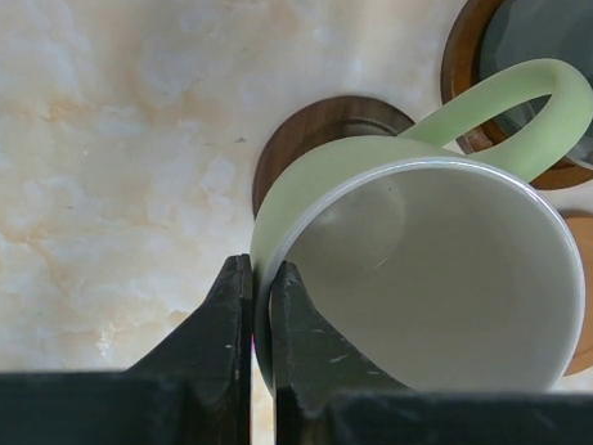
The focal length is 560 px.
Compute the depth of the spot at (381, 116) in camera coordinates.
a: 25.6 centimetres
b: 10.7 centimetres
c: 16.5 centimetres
a
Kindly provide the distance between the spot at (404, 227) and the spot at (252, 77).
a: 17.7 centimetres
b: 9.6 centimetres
b
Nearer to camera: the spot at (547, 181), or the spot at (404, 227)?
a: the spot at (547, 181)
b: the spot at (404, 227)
b
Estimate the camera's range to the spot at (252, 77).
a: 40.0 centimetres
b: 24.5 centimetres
b
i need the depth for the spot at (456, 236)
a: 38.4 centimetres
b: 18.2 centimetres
b
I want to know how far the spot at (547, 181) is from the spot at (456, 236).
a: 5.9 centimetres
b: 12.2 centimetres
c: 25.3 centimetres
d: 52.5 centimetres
b
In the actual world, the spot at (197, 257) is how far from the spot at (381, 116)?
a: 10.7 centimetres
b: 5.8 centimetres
a
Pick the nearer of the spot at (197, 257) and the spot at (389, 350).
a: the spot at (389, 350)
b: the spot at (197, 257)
a
